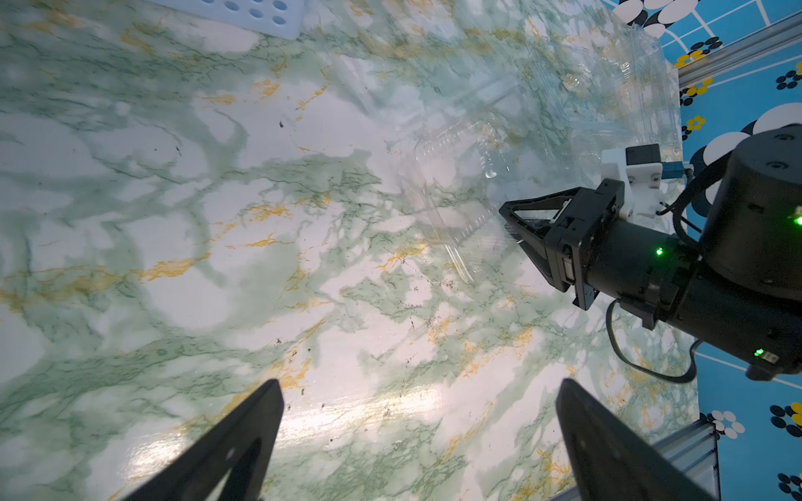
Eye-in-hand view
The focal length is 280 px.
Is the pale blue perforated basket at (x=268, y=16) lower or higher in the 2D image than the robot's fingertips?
Higher.

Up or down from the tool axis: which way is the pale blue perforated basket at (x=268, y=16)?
Up.

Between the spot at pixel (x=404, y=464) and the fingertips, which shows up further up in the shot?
The fingertips.

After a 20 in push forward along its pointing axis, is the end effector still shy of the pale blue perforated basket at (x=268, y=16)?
No.

